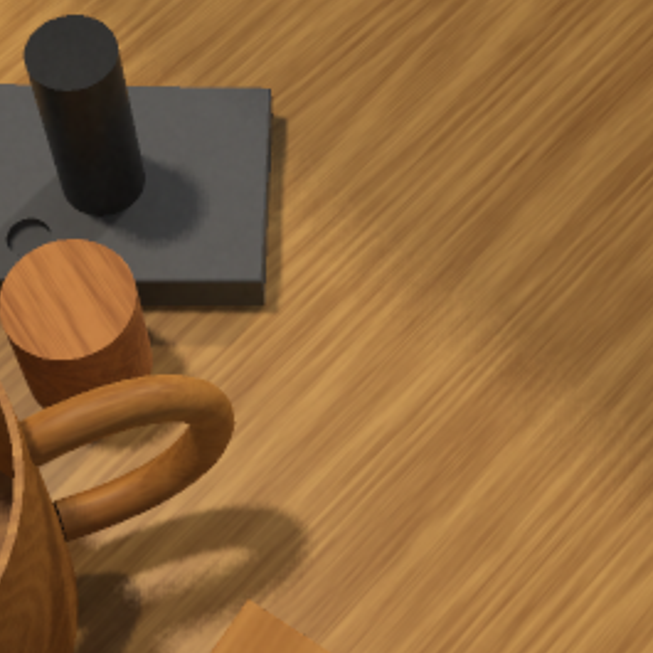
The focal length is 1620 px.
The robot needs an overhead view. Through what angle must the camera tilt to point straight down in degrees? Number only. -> 26
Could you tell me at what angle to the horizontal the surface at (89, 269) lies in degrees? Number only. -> 0
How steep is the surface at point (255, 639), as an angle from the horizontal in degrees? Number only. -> 0
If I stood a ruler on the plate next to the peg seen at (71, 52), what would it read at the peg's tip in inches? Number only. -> 2
